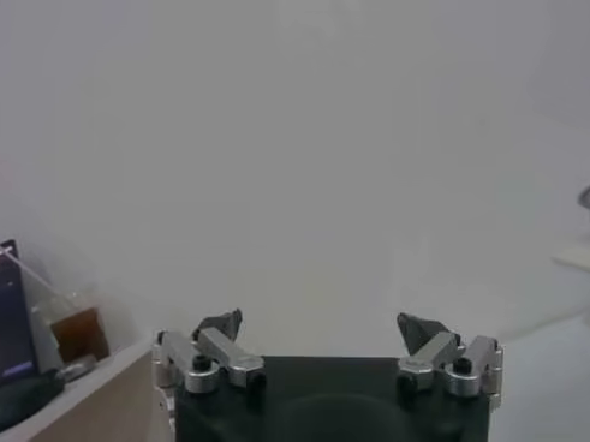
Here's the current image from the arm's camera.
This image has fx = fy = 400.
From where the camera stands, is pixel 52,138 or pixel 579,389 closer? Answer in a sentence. Between pixel 52,138 and pixel 579,389, the one that comes first in depth is pixel 579,389.
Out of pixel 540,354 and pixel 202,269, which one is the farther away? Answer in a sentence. Measured from the camera, the farther of pixel 540,354 and pixel 202,269 is pixel 202,269.
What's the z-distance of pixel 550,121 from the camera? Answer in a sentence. The camera depth at pixel 550,121 is 22.8 in.
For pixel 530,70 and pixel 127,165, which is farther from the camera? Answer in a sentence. In this photo, of pixel 530,70 and pixel 127,165, the more distant one is pixel 127,165.
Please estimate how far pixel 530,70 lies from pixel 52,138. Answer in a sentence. Measured point to point, pixel 530,70 and pixel 52,138 are 31.2 in apart.
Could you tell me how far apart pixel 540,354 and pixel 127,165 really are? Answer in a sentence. The distance from pixel 540,354 to pixel 127,165 is 27.7 in.
